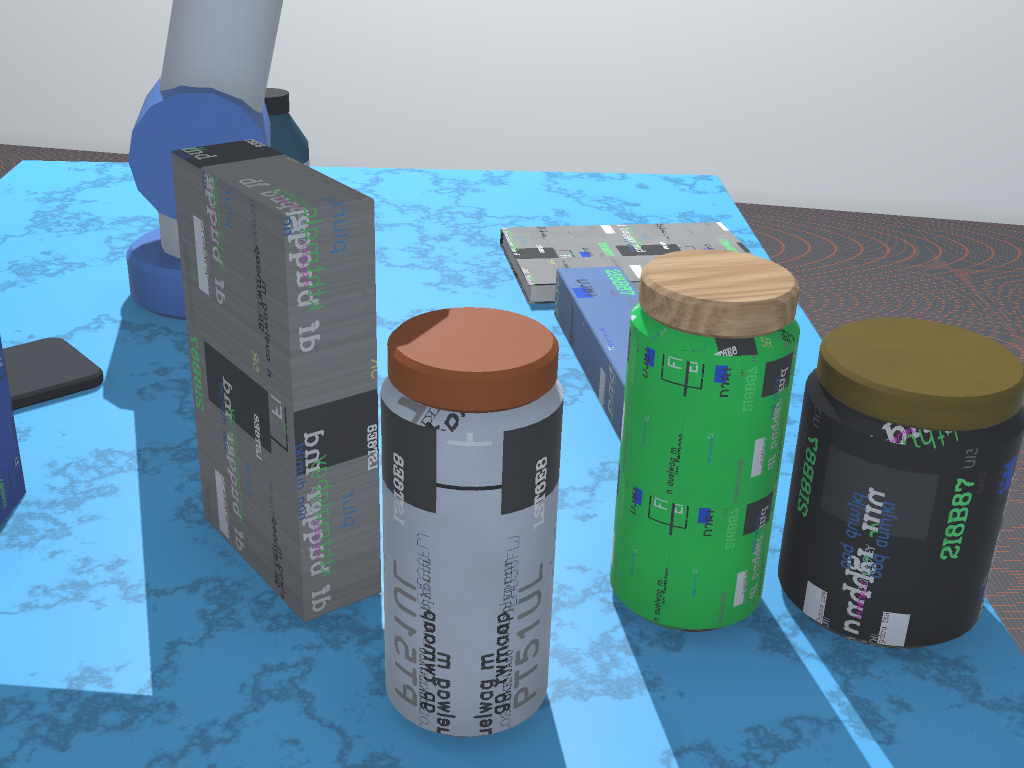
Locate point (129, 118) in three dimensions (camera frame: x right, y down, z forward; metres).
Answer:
(-1.205, -0.837, 3.873)

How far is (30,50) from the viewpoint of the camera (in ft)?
12.569

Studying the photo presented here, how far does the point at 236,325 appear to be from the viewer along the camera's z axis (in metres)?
0.505

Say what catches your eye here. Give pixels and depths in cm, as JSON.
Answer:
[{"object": "jar", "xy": [901, 480], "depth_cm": 48.1}]

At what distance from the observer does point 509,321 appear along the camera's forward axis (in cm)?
43.4

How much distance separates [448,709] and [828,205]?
3.375 m

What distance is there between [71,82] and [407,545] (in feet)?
12.510

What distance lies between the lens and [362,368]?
492 mm

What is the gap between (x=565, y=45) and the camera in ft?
11.653

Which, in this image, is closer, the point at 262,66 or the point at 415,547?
the point at 415,547

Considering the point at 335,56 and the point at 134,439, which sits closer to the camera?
the point at 134,439

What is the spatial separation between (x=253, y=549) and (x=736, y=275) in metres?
0.245

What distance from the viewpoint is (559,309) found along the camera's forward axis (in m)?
0.821

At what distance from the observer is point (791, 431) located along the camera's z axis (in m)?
0.697

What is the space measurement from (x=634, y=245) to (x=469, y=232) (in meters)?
0.141

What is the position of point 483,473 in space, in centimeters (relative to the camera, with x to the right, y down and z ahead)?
(-0.9, 3.0, 40.8)

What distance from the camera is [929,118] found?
347.0 cm

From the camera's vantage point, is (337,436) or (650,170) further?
(650,170)
